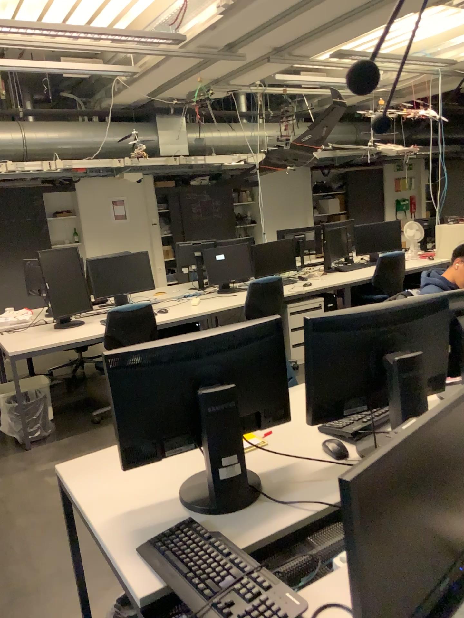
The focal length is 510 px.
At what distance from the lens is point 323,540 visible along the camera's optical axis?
1356 millimetres

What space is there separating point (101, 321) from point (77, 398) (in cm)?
71

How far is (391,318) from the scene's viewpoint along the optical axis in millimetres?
1644

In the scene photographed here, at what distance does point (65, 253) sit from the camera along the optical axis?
13.8 feet

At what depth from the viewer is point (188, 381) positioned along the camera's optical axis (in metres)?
1.47

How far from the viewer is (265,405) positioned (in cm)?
161

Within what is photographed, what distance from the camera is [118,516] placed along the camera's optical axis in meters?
1.44

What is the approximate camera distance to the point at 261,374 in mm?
1571

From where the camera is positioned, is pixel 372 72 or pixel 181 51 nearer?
pixel 372 72

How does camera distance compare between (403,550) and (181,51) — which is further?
(181,51)

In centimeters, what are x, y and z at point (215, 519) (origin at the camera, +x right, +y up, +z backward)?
(-4, -59, -139)

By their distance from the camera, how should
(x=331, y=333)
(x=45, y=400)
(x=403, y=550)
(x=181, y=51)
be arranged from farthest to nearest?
(x=181, y=51) → (x=45, y=400) → (x=331, y=333) → (x=403, y=550)

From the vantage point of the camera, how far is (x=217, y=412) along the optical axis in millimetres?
1403

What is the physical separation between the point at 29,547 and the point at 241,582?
182cm

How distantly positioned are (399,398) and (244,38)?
325 cm

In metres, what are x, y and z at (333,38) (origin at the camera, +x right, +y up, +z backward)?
(0.83, 2.12, -4.13)

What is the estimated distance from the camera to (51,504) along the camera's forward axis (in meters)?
2.86

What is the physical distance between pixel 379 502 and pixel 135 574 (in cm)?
68

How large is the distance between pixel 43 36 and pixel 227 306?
2500 millimetres

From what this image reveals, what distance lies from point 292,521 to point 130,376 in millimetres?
580

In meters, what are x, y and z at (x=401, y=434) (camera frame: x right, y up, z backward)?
(0.30, -0.24, -0.92)

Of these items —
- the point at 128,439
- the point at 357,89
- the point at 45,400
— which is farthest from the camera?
the point at 45,400
